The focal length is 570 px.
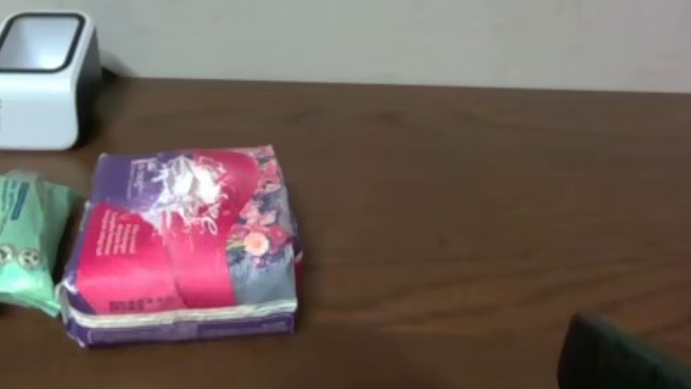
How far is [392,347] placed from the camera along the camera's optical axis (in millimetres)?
318

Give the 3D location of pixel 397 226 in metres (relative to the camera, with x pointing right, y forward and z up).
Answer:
(0.035, 0.409, -0.022)

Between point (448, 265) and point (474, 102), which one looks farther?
point (474, 102)

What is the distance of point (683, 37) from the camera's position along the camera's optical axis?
624 millimetres

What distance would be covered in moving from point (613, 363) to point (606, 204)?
402mm

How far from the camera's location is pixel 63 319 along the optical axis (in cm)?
27.8

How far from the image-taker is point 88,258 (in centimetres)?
27.1

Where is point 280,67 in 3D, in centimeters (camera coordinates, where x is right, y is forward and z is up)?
(-6.9, 59.3, 13.4)

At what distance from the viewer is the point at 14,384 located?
10.56 inches

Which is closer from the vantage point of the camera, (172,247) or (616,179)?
(172,247)

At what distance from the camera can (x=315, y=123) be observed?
1.731ft

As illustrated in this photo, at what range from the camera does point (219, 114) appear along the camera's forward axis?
1.738 feet

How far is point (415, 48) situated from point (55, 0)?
1.216 ft

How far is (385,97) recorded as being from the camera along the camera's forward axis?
0.589 metres

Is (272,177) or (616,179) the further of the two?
(616,179)

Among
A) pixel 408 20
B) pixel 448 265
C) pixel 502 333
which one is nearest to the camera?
pixel 502 333

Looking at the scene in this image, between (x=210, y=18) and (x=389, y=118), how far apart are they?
20.5cm

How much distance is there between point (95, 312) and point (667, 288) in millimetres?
340

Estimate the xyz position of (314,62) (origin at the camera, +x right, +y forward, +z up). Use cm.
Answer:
(-3.4, 59.4, 13.9)

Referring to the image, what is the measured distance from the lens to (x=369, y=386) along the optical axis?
295mm

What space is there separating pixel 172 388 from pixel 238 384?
33mm

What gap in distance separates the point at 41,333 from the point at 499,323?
258 millimetres

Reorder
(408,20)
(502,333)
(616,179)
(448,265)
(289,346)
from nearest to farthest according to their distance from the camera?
(289,346), (502,333), (448,265), (616,179), (408,20)
